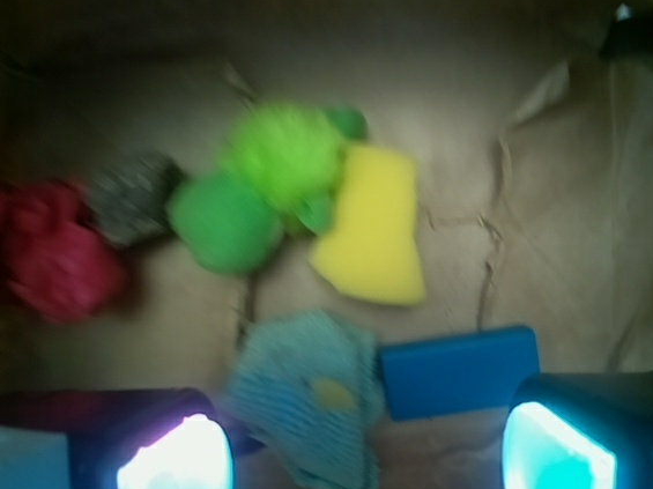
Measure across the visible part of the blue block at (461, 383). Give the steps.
Physical size ≈ 3.0 cm
Edge pixels: (455, 337), (466, 411)
Size in the image = sqrt((466 - 455)^2 + (411 - 337)^2) = 75 px
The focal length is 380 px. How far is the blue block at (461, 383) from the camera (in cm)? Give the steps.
Depth = focal length * physical size / size in the image = 380 * 3.0 / 75 = 15.2 cm
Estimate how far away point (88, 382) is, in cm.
15.2
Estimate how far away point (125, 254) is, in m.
0.15
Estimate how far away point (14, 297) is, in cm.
11.9
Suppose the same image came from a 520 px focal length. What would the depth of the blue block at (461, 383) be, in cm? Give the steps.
Depth = focal length * physical size / size in the image = 520 * 3.0 / 75 = 20.8 cm
